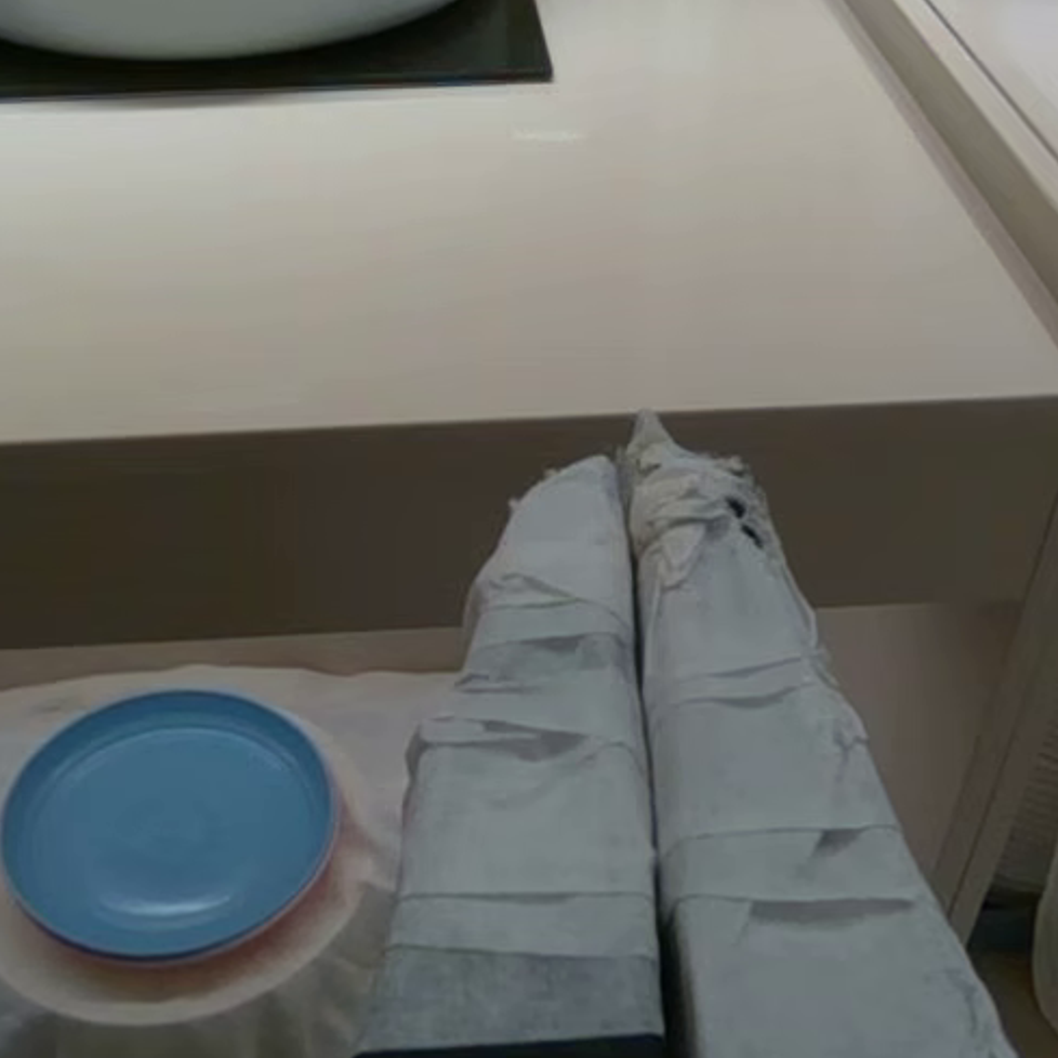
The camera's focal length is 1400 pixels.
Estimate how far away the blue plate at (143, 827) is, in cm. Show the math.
Actual size ≈ 19.5 cm
Edges: (2, 840), (333, 810)
Size in pixels = √((333 − 2)² + (840 − 810)²) = 332 px
Depth = focal length × actual size ÷ size in pixels = 1400 × 19.5 ÷ 332 = 82.2 cm
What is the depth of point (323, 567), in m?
0.496
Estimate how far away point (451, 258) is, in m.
0.539
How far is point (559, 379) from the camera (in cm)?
47.7
